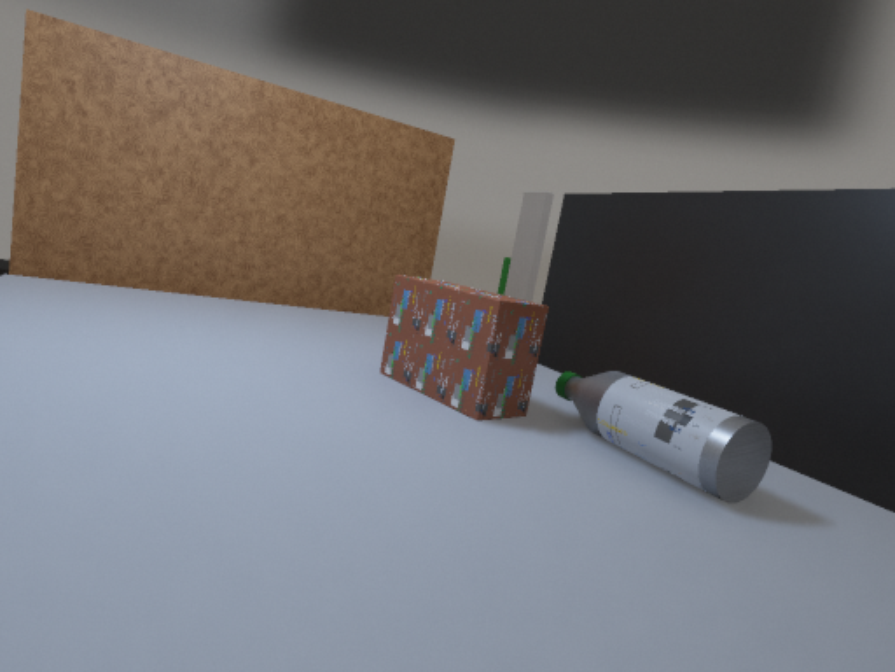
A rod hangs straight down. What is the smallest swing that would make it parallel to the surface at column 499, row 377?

around 0°

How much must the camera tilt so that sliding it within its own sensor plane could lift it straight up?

around 8°

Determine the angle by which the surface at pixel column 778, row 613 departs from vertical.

around 90°

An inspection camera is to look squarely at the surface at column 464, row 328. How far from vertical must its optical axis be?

around 90°

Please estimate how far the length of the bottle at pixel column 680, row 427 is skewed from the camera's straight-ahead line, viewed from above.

around 30°

